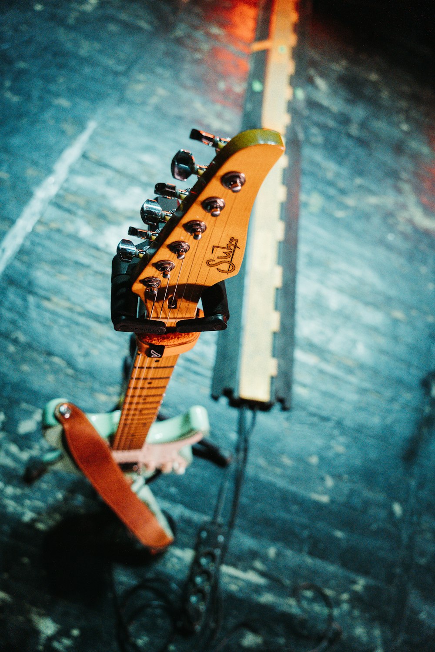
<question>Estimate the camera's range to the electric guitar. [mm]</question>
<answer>648 millimeters</answer>
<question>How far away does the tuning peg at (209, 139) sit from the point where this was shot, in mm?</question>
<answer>522 millimeters</answer>
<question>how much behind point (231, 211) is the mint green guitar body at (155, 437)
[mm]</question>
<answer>313 millimeters</answer>
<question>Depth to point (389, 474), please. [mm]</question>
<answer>1163 millimeters</answer>
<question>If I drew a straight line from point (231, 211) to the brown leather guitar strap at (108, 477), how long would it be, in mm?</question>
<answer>458 millimeters</answer>
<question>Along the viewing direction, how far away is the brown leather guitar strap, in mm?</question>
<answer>806 millimeters</answer>
